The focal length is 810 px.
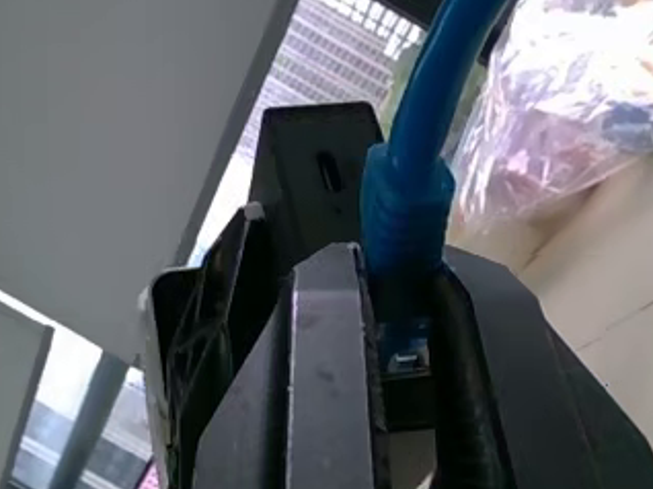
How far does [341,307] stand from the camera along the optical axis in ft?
0.259

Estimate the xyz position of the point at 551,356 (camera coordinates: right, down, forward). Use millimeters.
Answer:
(20, 10, 72)

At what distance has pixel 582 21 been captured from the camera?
558 millimetres

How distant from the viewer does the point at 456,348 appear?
0.077 meters

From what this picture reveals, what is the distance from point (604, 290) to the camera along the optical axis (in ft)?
1.585

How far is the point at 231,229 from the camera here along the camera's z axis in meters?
0.160

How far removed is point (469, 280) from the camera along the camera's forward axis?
82 millimetres

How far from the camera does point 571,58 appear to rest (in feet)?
1.809

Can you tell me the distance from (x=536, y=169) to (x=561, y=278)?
0.078 meters

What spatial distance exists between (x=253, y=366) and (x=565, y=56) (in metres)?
0.530

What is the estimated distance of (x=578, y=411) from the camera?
68 millimetres

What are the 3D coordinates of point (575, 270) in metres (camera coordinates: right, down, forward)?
(0.164, 0.017, 0.534)

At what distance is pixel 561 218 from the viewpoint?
1.975 ft

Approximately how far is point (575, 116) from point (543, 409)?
0.500 metres

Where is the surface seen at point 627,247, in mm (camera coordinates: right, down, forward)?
(179, 2, 482)

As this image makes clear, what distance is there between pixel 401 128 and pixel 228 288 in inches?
3.15
